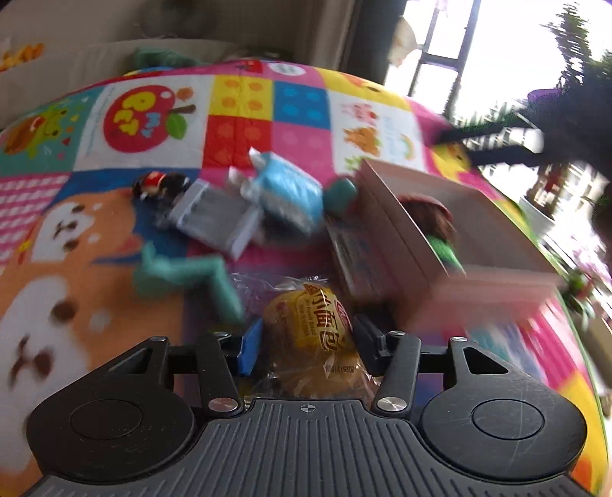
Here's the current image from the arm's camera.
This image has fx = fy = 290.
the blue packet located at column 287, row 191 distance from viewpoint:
23.3 cm
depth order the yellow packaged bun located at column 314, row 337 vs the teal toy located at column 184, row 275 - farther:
The teal toy
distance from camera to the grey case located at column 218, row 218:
23.0 cm
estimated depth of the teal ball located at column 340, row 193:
26.9 cm
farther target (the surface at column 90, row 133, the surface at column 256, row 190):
The surface at column 90, row 133
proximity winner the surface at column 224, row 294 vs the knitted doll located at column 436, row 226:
The surface at column 224, row 294
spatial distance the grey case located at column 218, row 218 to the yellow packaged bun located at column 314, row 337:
15.0 cm
